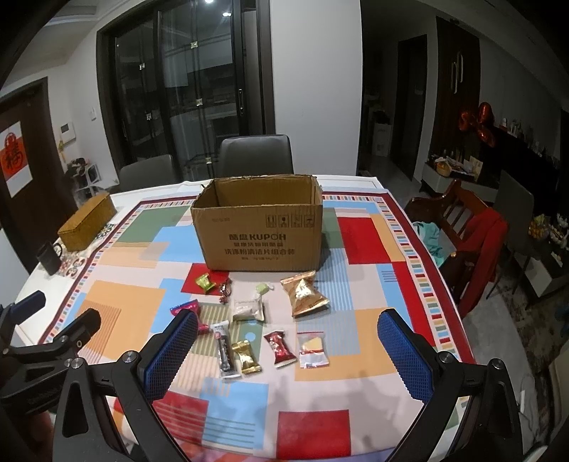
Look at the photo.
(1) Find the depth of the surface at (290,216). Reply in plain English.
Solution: The depth is 35.8 cm.
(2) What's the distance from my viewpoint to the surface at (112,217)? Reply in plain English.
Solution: I'd estimate 68.7 cm.
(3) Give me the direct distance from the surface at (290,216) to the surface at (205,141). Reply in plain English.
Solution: They're about 158.2 cm apart.
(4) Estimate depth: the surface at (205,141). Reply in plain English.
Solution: 154.8 cm or so.
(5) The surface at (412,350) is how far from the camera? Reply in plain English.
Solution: 7.1 cm from the camera.
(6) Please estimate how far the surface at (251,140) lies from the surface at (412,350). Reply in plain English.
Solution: 113.6 cm
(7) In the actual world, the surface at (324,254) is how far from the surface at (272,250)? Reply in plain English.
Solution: Straight line: 13.3 cm.
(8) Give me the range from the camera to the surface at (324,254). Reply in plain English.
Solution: The depth is 47.9 cm.
